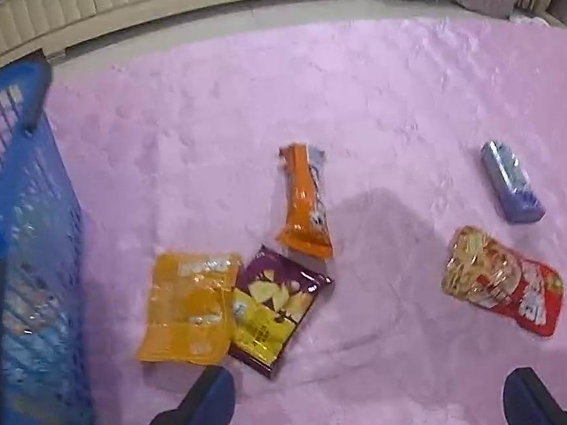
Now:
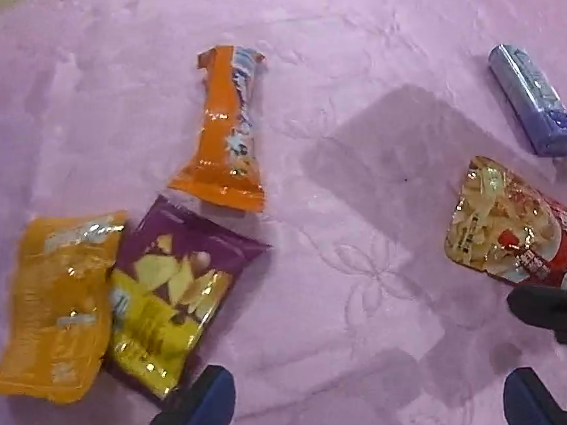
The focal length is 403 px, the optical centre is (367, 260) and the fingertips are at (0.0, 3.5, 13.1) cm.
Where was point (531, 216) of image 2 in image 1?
[500, 265]
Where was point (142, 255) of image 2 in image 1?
[254, 281]
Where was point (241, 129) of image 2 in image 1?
[318, 207]
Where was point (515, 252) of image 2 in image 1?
[487, 288]
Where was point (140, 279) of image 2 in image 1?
[253, 295]
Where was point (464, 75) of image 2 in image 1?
[462, 165]
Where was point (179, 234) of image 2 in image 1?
[278, 269]
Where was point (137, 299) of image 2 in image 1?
[251, 307]
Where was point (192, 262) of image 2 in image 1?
[288, 286]
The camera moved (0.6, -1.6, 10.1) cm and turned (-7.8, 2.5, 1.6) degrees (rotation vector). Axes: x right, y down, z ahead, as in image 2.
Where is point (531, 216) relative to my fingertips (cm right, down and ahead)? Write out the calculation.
Same point in image 1: (500, 265)
Lens distortion: small
Corrected for the turn = (500, 265) rotated by (7.8, -2.5, -1.6) degrees = (481, 207)
Parallax in x = 481 - 531 = -50 px
Pixels from centre = 481 - 367 = 114 px
Depth = (focal length * move right - pixels from centre * move ahead) / parallax = (403 * 0.6 - 114 * 10.1) / (-50) = (241.8 - 1151.4) / (-50) = -909.6 / (-50) = 18.2 cm
Right of the camera ≈ 7.9 cm
Down from the camera ≈ -2.1 cm
From the fingertips = (right, down, depth) - fingertips = (7.9, -2.1, 18.2) - (0.0, 3.5, 13.1) = (7.9, -5.6, 5.1) cm
Between the fingers? no
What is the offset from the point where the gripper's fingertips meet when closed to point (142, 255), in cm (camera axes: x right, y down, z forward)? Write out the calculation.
Same point in image 1: (254, 281)
Lens distortion: too large to triangulate
Depth ≈ 13.7 cm
Right of the camera ≈ -8.6 cm
Down from the camera ≈ -0.2 cm
From the fingertips = (right, down, depth) - fingertips = (-8.6, -0.2, 13.7) - (0.0, 3.5, 13.1) = (-8.6, -3.7, 0.6) cm
Between the fingers? no
